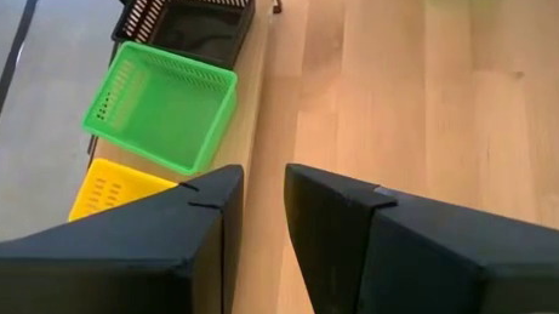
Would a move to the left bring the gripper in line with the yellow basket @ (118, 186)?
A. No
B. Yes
B. Yes
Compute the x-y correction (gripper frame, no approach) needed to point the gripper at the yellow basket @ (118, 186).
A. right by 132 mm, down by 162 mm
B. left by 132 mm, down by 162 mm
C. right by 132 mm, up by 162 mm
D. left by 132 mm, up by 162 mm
B. left by 132 mm, down by 162 mm
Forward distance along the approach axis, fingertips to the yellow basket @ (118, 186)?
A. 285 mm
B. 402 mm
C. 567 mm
A. 285 mm
